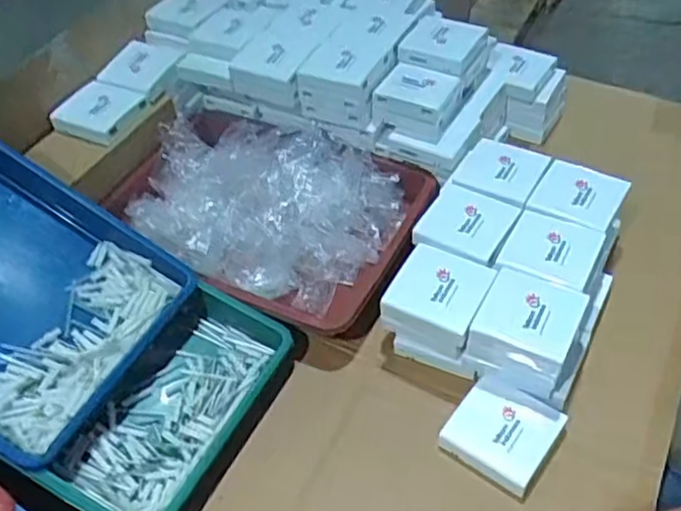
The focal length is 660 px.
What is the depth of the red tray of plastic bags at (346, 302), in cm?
77.4
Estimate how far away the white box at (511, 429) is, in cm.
59.9
